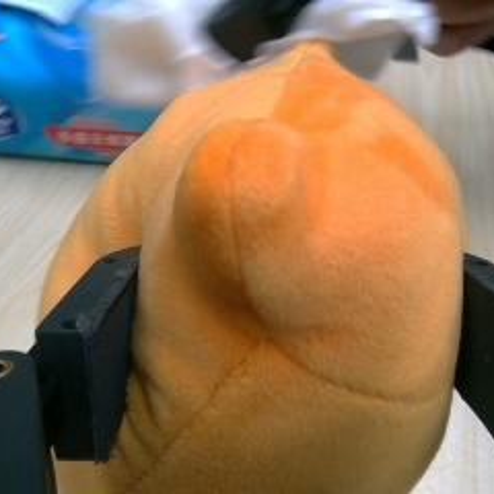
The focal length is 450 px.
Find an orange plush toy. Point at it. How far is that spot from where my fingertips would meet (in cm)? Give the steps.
Where the fingertips would meet: pixel (289, 272), depth ≈ 11.2 cm
Orange plush toy: pixel (280, 192), depth ≈ 6.1 cm
Ahead = object depth − fingertip depth = 6.1 − 11.2 = -5.1 cm
Right of the fingertips ≈ -0.6 cm
Down from the fingertips ≈ -1.4 cm
Straight-line distance = √(ahead² + right² + down²) = √((-5.1)² + (-0.6)² + (-1.4)²) = 5.3 cm
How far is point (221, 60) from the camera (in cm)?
13.0
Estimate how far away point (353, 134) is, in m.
0.072
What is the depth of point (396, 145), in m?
0.074
